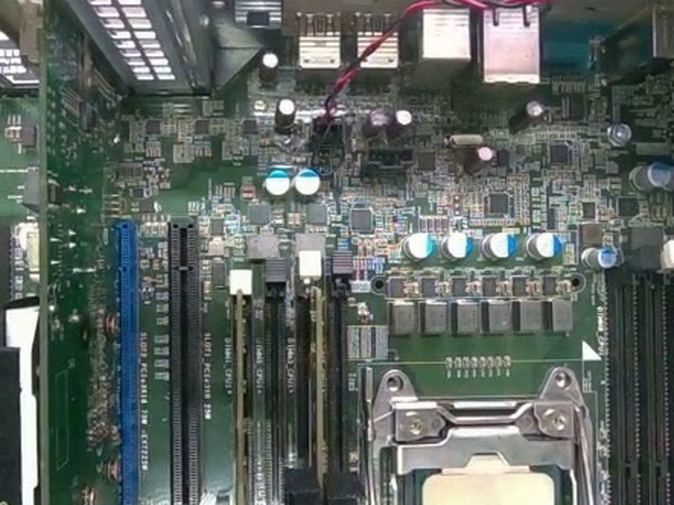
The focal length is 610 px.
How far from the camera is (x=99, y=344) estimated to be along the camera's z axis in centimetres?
15.6

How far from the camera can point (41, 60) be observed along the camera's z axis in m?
0.123

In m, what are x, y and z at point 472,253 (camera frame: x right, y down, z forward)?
(0.044, 0.000, 0.204)

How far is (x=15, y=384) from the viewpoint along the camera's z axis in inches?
4.72

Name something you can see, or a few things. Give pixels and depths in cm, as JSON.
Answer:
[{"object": "socket", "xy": [492, 502], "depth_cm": 19.4}, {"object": "white latch", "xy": [311, 262], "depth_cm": 18.0}, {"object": "ram", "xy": [320, 396], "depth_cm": 19.3}]

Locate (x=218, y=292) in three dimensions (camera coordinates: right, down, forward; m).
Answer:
(-0.039, 0.013, 0.194)

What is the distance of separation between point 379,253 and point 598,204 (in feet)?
0.251

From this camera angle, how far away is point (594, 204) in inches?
8.28

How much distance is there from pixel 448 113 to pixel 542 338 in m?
0.081

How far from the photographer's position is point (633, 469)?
203 millimetres

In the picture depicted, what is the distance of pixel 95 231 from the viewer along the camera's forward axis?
6.08 inches

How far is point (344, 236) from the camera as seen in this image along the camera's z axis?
0.200m

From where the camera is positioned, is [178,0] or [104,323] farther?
[104,323]

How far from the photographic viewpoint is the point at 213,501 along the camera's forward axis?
0.190 meters

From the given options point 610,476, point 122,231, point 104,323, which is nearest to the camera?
point 104,323

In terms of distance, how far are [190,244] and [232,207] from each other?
19 mm

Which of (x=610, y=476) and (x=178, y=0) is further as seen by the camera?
(x=610, y=476)

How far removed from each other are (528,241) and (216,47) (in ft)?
0.395
